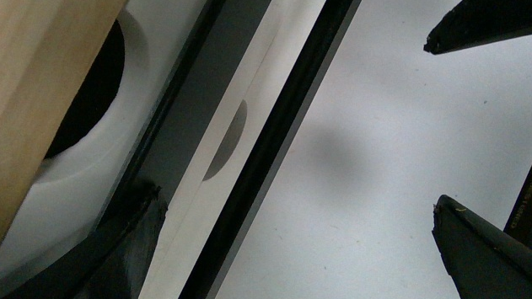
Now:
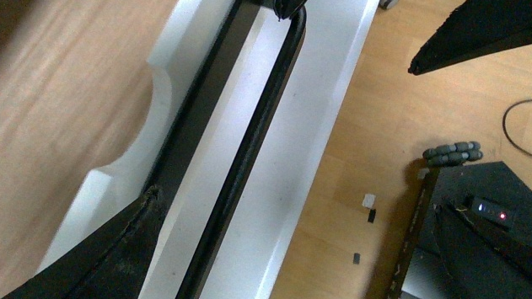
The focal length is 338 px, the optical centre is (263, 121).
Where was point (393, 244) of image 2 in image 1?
hidden
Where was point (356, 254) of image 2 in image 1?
hidden
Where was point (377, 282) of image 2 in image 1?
hidden
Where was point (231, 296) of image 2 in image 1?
out of view
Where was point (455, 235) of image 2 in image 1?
on the gripper
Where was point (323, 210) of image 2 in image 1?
hidden
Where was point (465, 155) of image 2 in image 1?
out of view
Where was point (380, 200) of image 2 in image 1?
hidden
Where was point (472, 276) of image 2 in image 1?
on the gripper
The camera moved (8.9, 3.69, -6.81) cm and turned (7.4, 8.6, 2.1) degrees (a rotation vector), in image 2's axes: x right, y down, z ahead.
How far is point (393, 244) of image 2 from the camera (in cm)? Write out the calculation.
In image 1: hidden, so can't triangulate
Depth ≈ 98.4 cm
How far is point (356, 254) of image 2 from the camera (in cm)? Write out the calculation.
In image 1: hidden, so can't triangulate
Depth ≈ 99.5 cm
